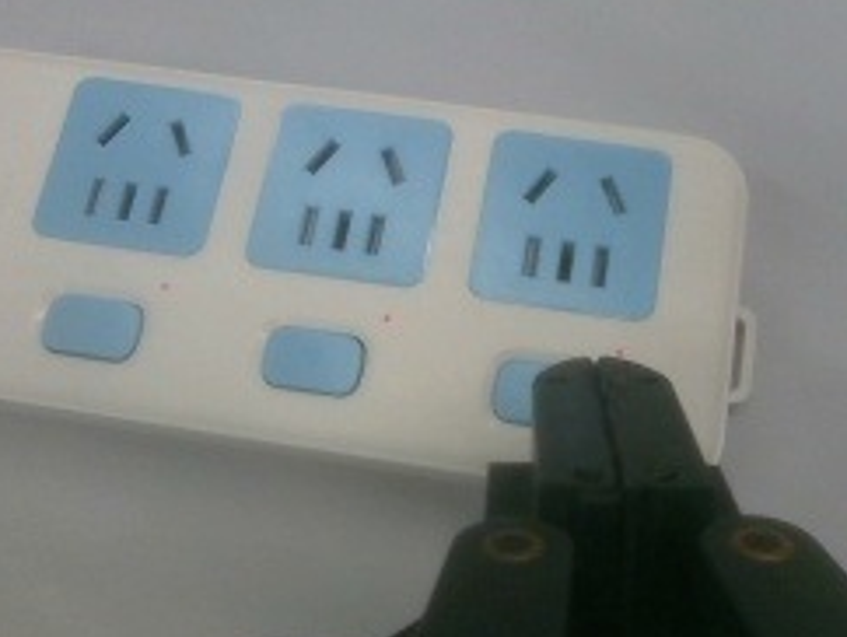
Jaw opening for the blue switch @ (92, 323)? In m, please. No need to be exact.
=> 0.01
